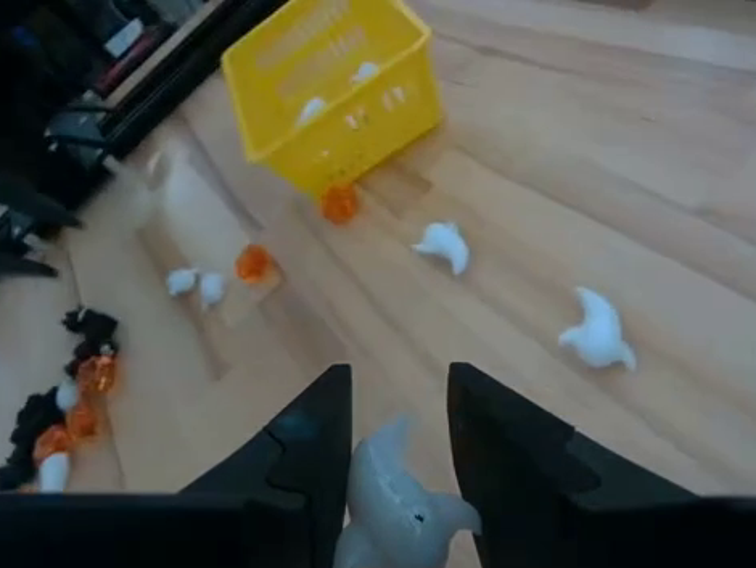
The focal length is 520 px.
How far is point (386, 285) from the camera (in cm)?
25.9
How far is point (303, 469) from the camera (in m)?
0.063
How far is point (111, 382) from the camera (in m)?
0.328
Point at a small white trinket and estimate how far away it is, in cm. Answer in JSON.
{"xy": [594, 338], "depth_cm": 18.3}
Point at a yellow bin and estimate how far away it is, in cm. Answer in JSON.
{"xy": [330, 74], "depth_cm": 38.3}
